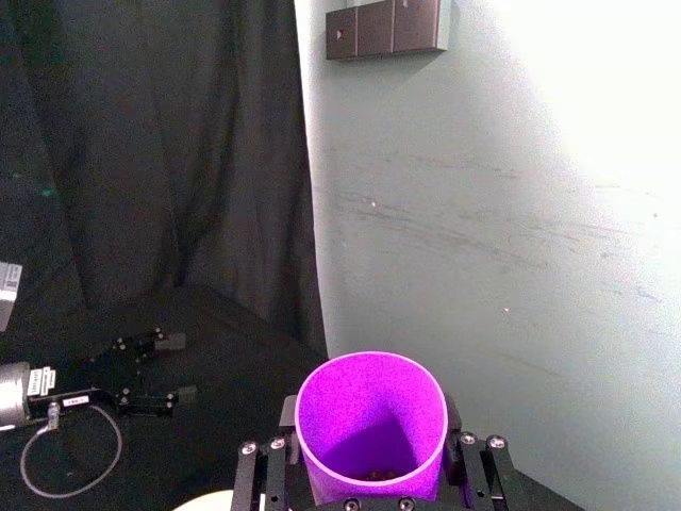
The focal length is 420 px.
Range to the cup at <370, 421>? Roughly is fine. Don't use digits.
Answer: one hundred sixty-five millimetres
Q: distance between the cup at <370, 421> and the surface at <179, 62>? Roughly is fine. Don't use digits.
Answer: eight hundred twenty-nine millimetres
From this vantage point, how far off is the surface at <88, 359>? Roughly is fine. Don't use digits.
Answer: four hundred thirty-four millimetres
